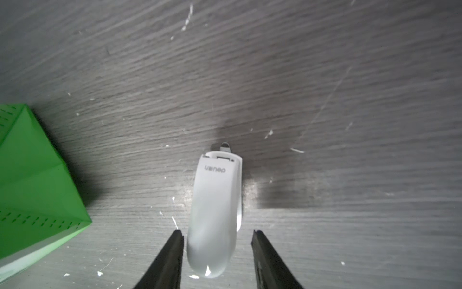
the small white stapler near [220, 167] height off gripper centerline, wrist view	up: 4.1 centimetres
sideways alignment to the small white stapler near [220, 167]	left: 0.2 centimetres
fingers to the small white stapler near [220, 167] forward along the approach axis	0.6 centimetres
